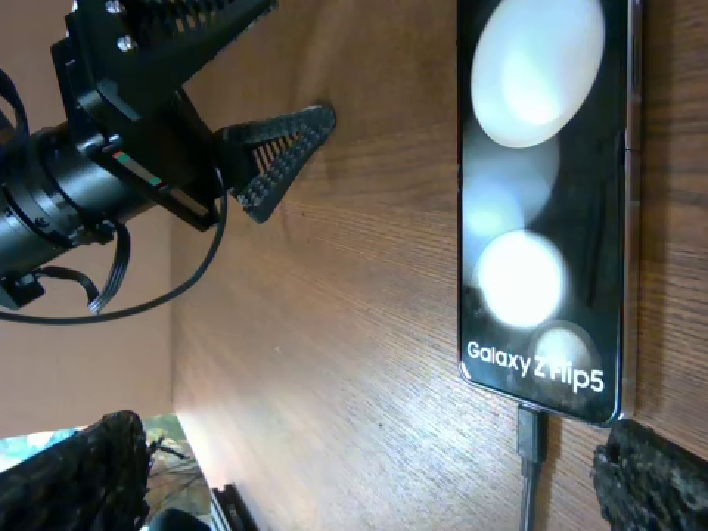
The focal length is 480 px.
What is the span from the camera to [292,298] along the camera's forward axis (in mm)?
360

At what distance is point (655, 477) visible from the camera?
0.07 meters

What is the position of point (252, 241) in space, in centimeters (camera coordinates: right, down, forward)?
(-9.0, -2.2, 43.4)

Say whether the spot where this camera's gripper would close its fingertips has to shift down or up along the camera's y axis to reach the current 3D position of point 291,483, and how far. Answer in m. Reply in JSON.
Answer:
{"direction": "down", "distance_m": 0.134}

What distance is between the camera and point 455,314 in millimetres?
206

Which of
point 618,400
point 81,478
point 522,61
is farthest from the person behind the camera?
point 522,61

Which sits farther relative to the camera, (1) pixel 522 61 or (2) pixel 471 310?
(2) pixel 471 310

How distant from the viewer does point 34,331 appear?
723 millimetres

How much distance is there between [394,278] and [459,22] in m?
0.12

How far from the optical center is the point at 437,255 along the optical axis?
21.5 centimetres

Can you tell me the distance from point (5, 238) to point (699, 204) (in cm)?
29.4

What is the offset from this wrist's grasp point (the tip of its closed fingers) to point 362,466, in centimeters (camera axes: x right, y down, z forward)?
(0.0, 8.3, 18.4)

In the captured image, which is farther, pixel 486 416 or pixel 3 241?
pixel 3 241

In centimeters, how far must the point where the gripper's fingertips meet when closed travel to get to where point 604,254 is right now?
9.1

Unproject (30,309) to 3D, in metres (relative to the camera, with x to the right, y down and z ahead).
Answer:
(-0.467, 0.063, 0.713)

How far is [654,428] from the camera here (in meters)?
0.13

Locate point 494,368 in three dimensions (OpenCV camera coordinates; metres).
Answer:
(0.053, 0.038, 0.176)

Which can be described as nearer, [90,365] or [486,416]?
[486,416]

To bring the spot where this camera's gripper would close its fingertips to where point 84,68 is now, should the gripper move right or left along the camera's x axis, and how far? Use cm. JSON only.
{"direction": "left", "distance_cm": 11.1}

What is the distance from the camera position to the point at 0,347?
2.337 feet

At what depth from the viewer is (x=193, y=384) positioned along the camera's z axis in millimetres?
666

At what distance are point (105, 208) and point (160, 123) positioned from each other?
0.05 meters

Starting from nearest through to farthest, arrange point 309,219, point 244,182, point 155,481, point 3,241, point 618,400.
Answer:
point 618,400 → point 3,241 → point 244,182 → point 309,219 → point 155,481

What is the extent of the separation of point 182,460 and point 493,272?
234.0cm

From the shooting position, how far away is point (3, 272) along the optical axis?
260 millimetres

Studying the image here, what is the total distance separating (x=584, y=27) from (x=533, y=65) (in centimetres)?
2.0

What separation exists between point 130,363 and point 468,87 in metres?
0.77
